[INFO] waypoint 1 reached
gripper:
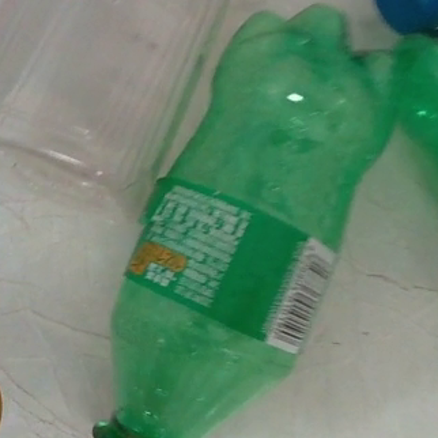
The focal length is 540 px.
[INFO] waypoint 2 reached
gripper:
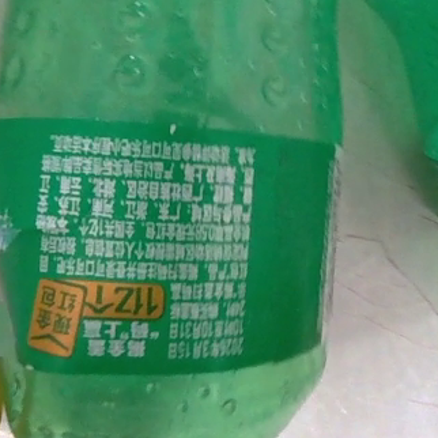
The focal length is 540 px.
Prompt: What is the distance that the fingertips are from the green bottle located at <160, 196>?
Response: about 0.044 m

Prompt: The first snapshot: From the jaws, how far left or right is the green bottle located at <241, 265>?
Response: left by 0.006 m

